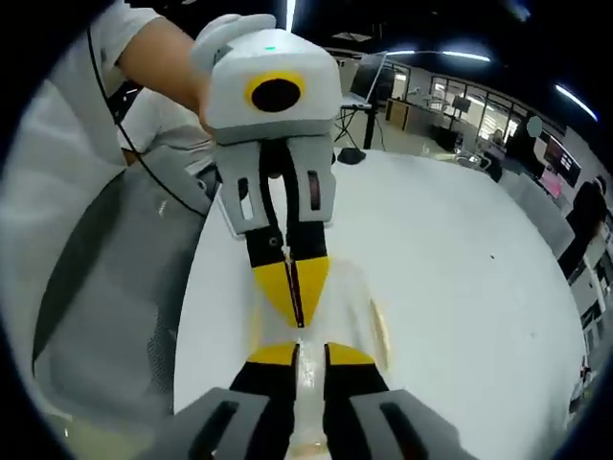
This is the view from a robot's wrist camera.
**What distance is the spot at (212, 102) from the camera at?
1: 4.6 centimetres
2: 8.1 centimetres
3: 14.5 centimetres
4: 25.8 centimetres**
2

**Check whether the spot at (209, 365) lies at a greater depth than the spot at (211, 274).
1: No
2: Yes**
1

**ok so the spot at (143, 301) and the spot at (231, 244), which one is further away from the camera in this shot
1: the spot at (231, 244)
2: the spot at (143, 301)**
1

